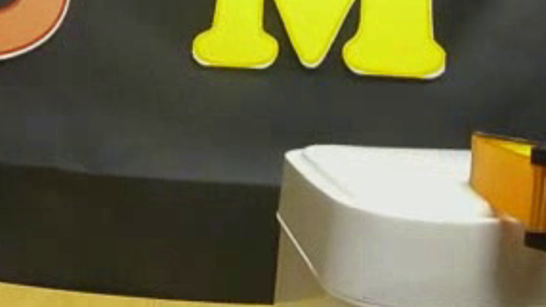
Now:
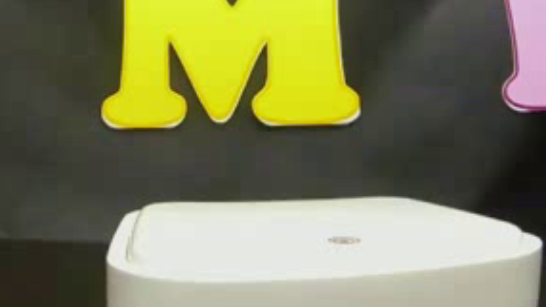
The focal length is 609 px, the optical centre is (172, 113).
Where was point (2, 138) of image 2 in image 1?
[88, 69]
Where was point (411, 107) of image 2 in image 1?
[493, 68]
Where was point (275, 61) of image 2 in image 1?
[368, 12]
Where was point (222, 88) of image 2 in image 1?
[314, 34]
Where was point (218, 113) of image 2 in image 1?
[309, 58]
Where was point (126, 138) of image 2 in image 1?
[216, 77]
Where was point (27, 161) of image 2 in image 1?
[113, 94]
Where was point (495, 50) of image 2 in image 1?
out of view
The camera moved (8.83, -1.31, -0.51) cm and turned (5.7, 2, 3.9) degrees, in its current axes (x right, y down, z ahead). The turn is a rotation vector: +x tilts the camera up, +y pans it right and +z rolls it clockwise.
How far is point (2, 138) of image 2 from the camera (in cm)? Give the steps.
Match in image 1: (88, 69)
Lens distortion: too large to triangulate
Depth by eye ≈ 78.4 cm
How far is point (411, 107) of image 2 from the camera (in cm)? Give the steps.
Match in image 1: (493, 68)
Lens distortion: too large to triangulate
Depth by eye ≈ 79.0 cm
